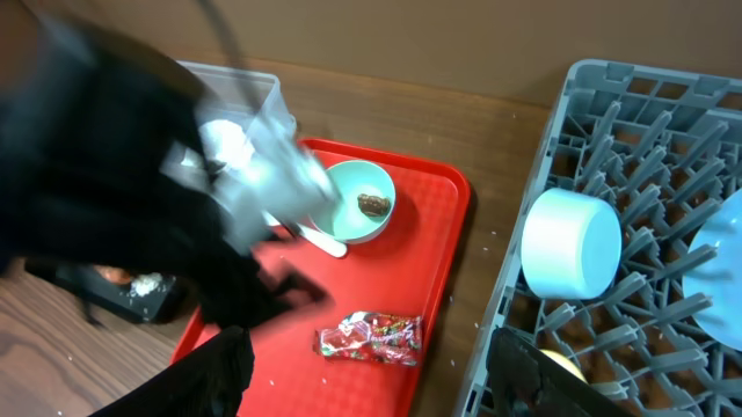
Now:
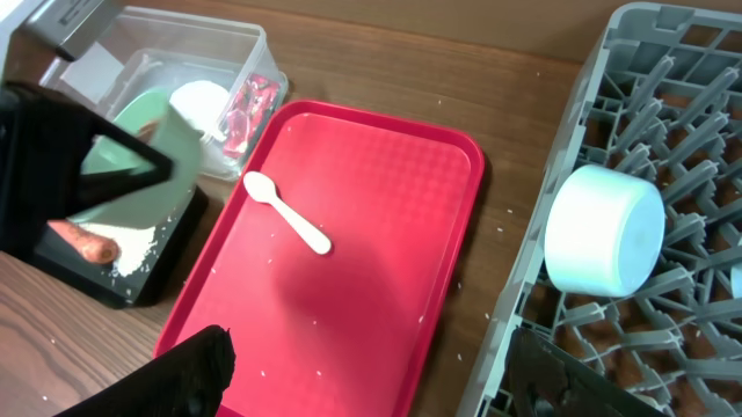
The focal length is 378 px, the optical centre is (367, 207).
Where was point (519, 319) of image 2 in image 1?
[502, 318]
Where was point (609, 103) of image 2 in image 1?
[574, 140]
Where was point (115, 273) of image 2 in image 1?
[133, 294]
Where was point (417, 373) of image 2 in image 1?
[415, 377]
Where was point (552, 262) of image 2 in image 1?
[527, 267]
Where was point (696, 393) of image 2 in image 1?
[661, 387]
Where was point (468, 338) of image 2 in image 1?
[460, 345]
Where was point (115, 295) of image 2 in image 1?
[132, 314]
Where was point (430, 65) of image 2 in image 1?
[421, 109]
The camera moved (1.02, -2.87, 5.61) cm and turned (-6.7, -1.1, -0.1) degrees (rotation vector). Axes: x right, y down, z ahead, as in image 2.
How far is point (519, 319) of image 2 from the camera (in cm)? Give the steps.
Same point in image 1: (502, 318)
Lens distortion: small
With the camera's turn undone = (502, 318) rotated by (6.7, 1.1, 0.1) degrees = (506, 272)
Parallax in y = 272 − 319 = -47 px
Pixels from centre = 272 − 207 = 65 px
Depth = (focal length × move down − pixels from centre × move ahead) / parallax = (378 × (-2.87) − 65 × 5.61) / (-47) = (-1084.86 − 364.65) / (-47) = -1449.51 / (-47) = 30.8 cm
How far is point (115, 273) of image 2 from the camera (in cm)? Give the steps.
Same point in image 1: (133, 294)
Lens distortion: small
With the camera's turn undone = (133, 294) rotated by (6.7, 1.1, 0.1) degrees = (147, 247)
Parallax in x = 147 − 115 = 32 px
Pixels from centre = 147 − 367 = -220 px
Depth = (focal length × move right − pixels from centre × move ahead) / parallax = (378 × 1.02 − (-220) × 5.61) / 32 = (385.56 − (-1234.2)) / 32 = 1619.76 / 32 = 50.6 cm
